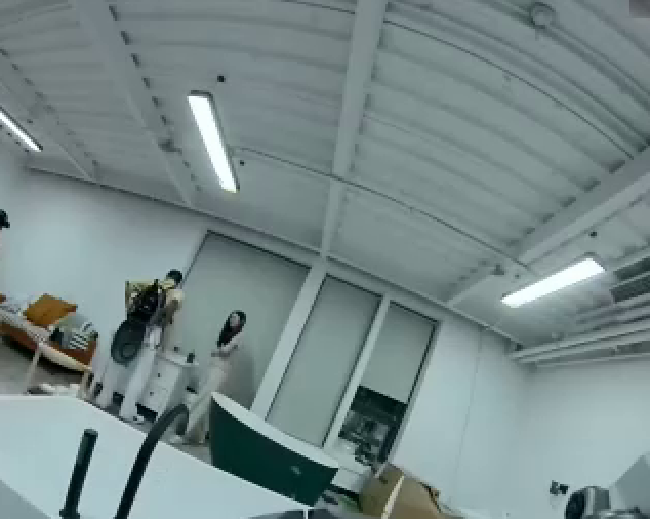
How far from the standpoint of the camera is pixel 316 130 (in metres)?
2.62

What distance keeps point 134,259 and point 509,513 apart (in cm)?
588.9

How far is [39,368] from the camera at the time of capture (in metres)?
2.69

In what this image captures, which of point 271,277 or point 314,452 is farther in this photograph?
point 271,277

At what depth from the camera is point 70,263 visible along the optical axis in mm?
3886

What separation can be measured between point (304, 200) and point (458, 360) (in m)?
2.76

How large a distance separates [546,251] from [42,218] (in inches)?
264.68

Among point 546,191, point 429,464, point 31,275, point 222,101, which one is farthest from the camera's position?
point 31,275

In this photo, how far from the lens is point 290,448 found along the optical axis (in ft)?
6.71

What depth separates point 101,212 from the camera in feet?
14.00

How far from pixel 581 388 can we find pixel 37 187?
27.835ft

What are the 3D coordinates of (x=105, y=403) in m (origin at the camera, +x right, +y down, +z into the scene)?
(-2.253, 1.323, 2.464)

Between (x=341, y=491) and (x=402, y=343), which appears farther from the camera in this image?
(x=402, y=343)

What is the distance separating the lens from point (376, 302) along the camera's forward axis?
4.09 meters

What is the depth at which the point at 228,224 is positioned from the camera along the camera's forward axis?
435.4 cm

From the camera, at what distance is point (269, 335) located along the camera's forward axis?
3825 millimetres

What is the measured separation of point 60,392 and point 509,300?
12.008 ft

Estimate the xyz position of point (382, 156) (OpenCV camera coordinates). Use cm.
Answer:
(46.1, -84.2, 259.4)

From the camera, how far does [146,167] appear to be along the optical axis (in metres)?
4.00

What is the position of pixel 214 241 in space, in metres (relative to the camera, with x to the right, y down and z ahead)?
(-1.546, -0.306, 4.325)

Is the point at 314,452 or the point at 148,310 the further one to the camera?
the point at 148,310

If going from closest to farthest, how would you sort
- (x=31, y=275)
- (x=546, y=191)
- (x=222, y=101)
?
1. (x=546, y=191)
2. (x=222, y=101)
3. (x=31, y=275)

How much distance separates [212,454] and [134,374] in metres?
1.31
